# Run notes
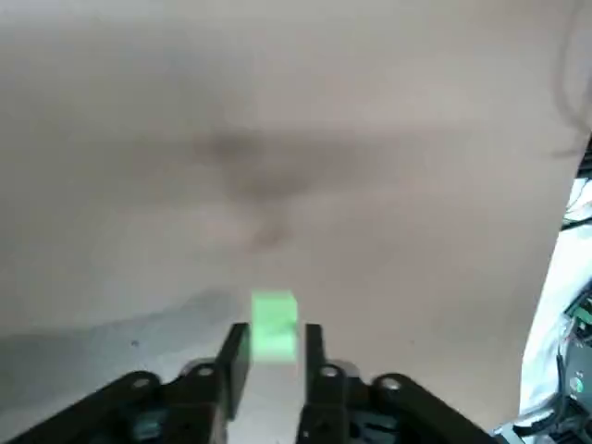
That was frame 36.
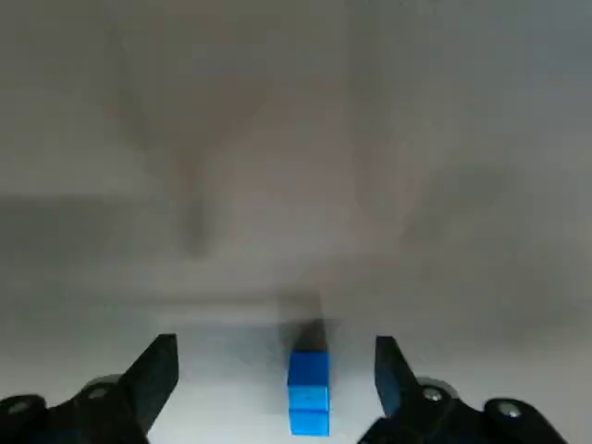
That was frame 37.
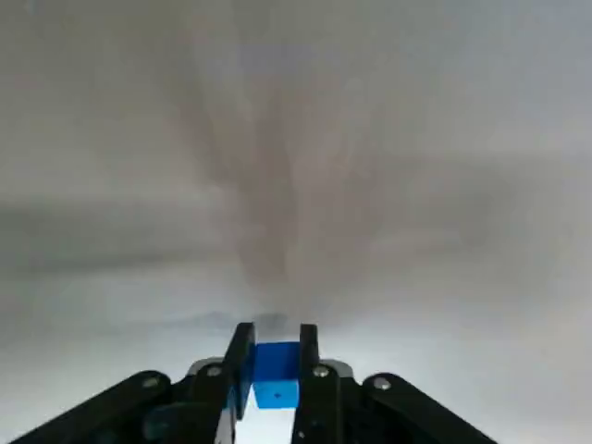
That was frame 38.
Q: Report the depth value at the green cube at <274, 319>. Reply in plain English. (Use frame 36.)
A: The green cube at <274, 319> is at a depth of 5.9 inches.
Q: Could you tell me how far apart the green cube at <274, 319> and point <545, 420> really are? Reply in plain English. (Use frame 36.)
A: A straight line from the green cube at <274, 319> to point <545, 420> would be 15.5 inches long.
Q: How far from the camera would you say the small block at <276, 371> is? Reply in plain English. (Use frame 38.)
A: The camera is separated from the small block at <276, 371> by 5.6 inches.
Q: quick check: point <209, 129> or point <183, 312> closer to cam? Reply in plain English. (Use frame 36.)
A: Point <209, 129> and point <183, 312> differ in depth, and the closer of them is point <209, 129>.
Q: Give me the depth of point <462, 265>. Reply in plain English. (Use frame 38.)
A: Relative to the camera, point <462, 265> sits at a depth of 6.3 inches.
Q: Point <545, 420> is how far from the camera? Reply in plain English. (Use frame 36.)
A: The depth of point <545, 420> is 14.9 inches.
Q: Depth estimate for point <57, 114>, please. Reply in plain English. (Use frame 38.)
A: The distance between the camera and point <57, 114> comes out to 5.3 inches.
